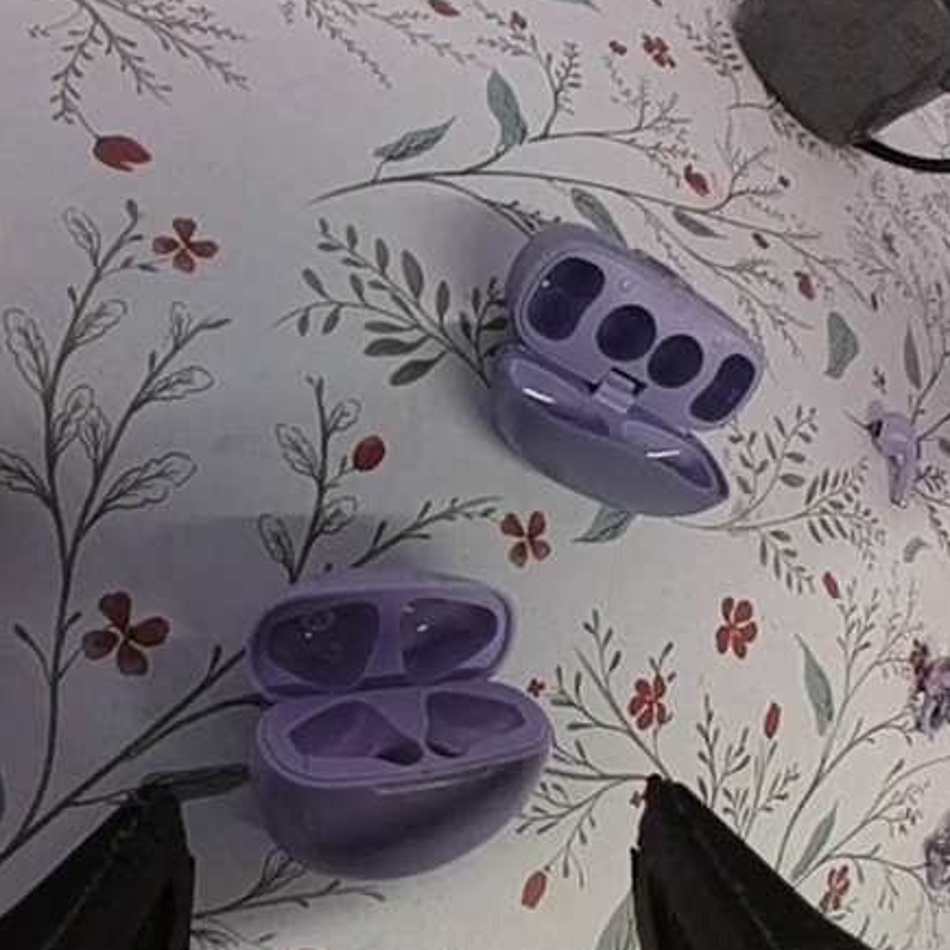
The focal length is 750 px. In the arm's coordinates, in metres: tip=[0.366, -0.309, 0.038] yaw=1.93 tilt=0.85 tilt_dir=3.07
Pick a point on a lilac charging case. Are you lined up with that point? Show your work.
Lilac charging case: at (396, 758)
Spot straight below the gripper: (394, 817)
Gap right in the picture ~ 0.001 m
Gap up in the picture ~ 0.009 m
Picture right, in the arm's axes = (cos(yaw), sin(yaw)) = (cos(1.93), sin(1.93)) = (-0.352, 0.936)
Picture up, in the arm's axes = (-sin(yaw), cos(yaw)) = (-0.936, -0.352)
Move = gap right * picture right + gap up * picture up = 0.001 * (-0.352, 0.936) + 0.009 * (-0.936, -0.352) = (-0.009, -0.002) m
New position = tip + move = (0.366, -0.309) + (-0.009, -0.002) = (0.357, -0.311) m
Distance to move = sqrt((-0.009)**2 + (-0.002)**2) = 0.009 m
Lined up (within 0.02 m)? 0.009 < 0.02, so yes
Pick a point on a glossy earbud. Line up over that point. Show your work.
Glossy earbud: at (894, 435)
Spot straight below the gripper: (394, 817)
Gap right in the picture ~ 0.193 m
Gap up in the picture ~ 0.092 m
Picture right, in the arm's axes = (cos(yaw), sin(yaw)) = (cos(1.93), sin(1.93)) = (-0.352, 0.936)
Picture up, in the arm's axes = (-sin(yaw), cos(yaw)) = (-0.936, -0.352)
Move = gap right * picture right + gap up * picture up = 0.193 * (-0.352, 0.936) + 0.092 * (-0.936, -0.352) = (-0.154, 0.148) m
New position = tip + move = (0.366, -0.309) + (-0.154, 0.148) = (0.212, -0.161) m
Distance to move = sqrt((-0.154)**2 + 0.148**2) = 0.214 m
Lined up to begin with (within 0.02 m)? 0.214 >= 0.02, so no
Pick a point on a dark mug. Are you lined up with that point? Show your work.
Dark mug: at (861, 31)
Spot straight below the gripper: (394, 817)
Gap right in the picture ~ 0.180 m
Gap up in the picture ~ 0.240 m
Picture right, in the arm's axes = (cos(yaw), sin(yaw)) = (cos(1.93), sin(1.93)) = (-0.352, 0.936)
Picture up, in the arm's axes = (-sin(yaw), cos(yaw)) = (-0.936, -0.352)
Move = gap right * picture right + gap up * picture up = 0.180 * (-0.352, 0.936) + 0.240 * (-0.936, -0.352) = (-0.288, 0.084) m
New position = tip + move = (0.366, -0.309) + (-0.288, 0.084) = (0.078, -0.225) m
Distance to move = sqrt((-0.288)**2 + 0.084**2) = 0.300 m
Lined up (within 0.02 m)? 0.300 >= 0.02, so no
